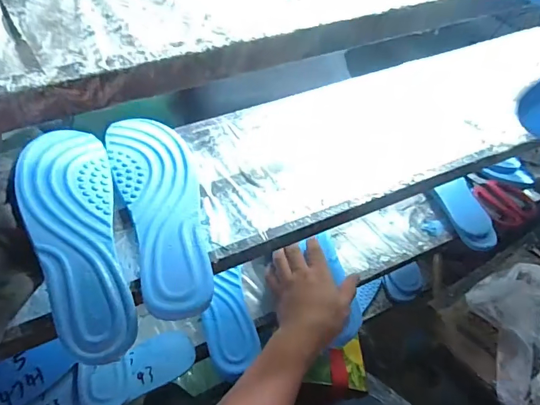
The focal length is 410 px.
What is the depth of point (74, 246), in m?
0.36
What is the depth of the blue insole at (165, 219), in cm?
40.8
